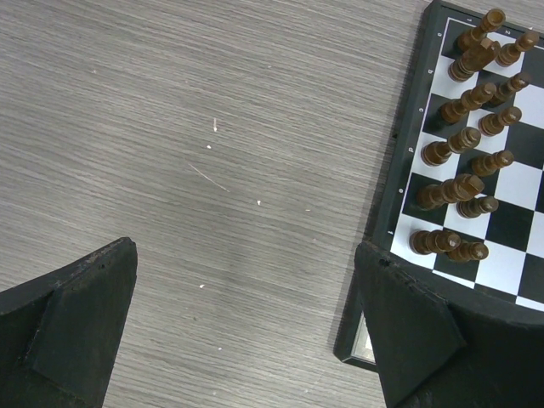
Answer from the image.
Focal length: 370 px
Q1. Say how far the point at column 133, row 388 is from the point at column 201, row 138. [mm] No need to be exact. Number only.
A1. 182

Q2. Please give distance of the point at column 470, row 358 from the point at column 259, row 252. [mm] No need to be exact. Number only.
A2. 198

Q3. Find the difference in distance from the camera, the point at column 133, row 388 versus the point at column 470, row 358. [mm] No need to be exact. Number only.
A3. 171

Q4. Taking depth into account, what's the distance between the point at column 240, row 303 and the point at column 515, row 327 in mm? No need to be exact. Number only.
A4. 213

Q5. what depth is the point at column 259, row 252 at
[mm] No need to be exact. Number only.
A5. 266

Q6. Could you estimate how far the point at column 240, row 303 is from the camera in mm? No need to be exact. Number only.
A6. 260

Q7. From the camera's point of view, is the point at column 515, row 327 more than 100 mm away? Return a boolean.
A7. False

